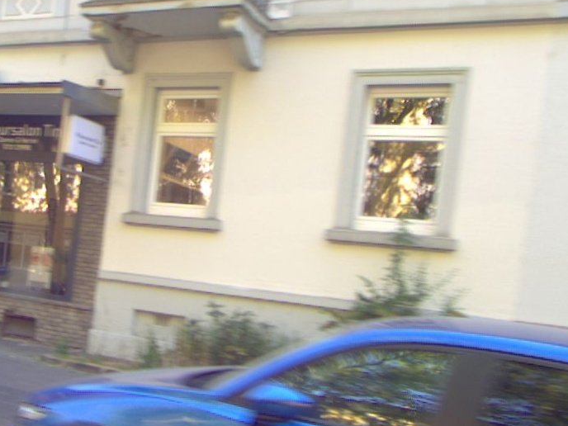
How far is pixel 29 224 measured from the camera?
1498 cm

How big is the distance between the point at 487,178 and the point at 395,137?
120 cm

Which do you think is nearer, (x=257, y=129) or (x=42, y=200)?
(x=257, y=129)

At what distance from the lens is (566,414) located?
340 centimetres

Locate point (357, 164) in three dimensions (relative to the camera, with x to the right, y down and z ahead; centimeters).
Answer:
(85, -55, 1037)

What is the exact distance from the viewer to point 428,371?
358cm

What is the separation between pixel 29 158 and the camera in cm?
1188

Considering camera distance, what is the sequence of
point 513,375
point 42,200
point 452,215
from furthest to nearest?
1. point 42,200
2. point 452,215
3. point 513,375

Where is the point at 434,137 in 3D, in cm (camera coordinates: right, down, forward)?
(169, -83, 1020)

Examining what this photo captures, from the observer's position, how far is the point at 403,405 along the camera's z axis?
4.87 metres

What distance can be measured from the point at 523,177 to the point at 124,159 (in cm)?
511

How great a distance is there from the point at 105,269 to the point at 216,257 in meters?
1.71

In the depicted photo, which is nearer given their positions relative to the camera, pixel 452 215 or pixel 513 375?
pixel 513 375

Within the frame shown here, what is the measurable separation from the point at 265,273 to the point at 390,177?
551cm

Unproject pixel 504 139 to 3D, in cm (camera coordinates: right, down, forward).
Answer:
(236, -75, 979)

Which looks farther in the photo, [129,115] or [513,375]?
[129,115]

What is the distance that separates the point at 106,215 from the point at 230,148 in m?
2.03

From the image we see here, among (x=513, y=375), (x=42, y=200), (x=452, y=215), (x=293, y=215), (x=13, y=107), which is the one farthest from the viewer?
(x=42, y=200)

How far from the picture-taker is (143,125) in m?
11.3

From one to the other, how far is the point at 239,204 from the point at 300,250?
3.32 ft

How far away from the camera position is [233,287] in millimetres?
10572

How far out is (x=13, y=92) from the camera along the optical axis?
1046cm

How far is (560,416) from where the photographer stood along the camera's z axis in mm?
3390
